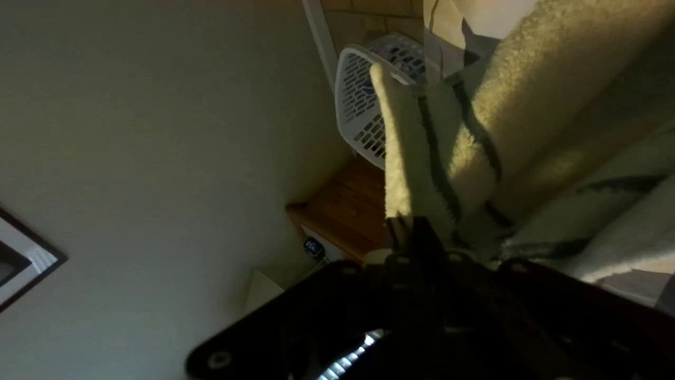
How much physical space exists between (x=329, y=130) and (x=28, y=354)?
151.2 centimetres

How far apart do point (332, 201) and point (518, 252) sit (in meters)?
1.751

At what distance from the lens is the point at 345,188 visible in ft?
6.414

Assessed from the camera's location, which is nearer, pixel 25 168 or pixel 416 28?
pixel 25 168

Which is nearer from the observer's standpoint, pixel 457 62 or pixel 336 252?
pixel 457 62

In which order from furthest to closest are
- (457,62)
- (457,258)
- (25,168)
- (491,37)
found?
(25,168)
(457,62)
(491,37)
(457,258)

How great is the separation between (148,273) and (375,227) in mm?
954

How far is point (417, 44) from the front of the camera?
1529mm

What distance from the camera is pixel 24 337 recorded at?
50.99 inches

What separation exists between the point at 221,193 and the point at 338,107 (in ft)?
2.083

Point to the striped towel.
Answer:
(507,121)

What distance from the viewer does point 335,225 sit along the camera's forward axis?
179.0cm

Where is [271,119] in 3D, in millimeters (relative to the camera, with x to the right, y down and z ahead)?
(-314, -334, 1763)

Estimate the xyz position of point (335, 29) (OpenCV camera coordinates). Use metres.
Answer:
(-0.026, -0.804, 1.908)

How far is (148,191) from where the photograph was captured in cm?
146.9

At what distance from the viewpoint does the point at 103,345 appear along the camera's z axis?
59.33 inches

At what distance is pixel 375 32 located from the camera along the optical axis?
1.754 metres

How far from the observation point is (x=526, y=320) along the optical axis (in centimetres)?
9.0
